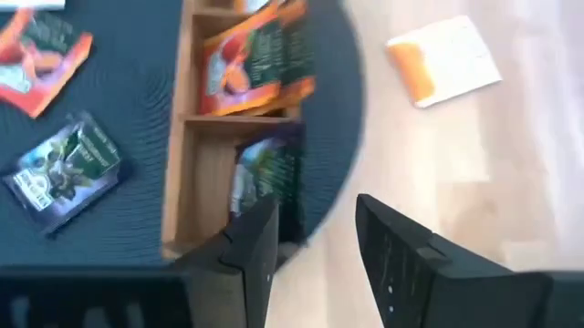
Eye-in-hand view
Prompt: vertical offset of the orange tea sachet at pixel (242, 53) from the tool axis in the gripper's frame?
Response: 2.1 inches up

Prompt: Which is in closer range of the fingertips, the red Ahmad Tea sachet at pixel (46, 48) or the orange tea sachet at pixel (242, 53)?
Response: the orange tea sachet

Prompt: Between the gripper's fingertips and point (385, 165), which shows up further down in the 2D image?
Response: the gripper's fingertips

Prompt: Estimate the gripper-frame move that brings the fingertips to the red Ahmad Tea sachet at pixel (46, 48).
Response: 8.1 inches to the left / 2.3 inches up / 6.0 inches forward

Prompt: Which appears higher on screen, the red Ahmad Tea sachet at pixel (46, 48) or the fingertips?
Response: the red Ahmad Tea sachet at pixel (46, 48)

